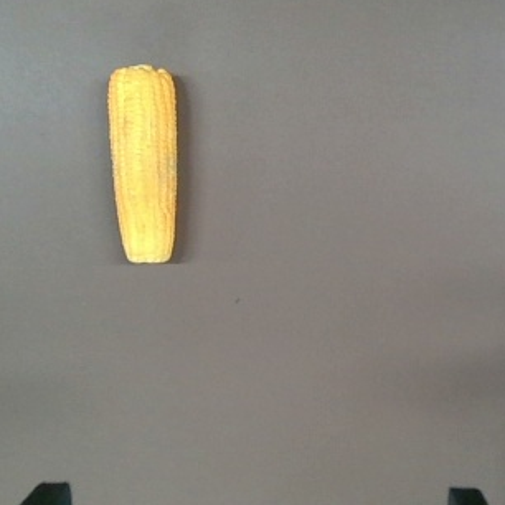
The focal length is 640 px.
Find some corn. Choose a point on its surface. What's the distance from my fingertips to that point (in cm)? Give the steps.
Where the fingertips would meet: at (265, 502), depth ≈ 16.4 cm
Corn: at (144, 144), depth ≈ 49.2 cm
Forward = object depth - fingertip depth = 49.2 - 16.4 = 32.8 cm
Right of the fingertips ≈ -11.5 cm
Down from the fingertips ≈ -15.6 cm
Straight-line distance = √(forward² + right² + down²) = √(32.8² + (-11.5)² + (-15.6)²) = 38.1 cm
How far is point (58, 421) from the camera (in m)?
0.58
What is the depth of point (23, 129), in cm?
53.1
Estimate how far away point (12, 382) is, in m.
0.57
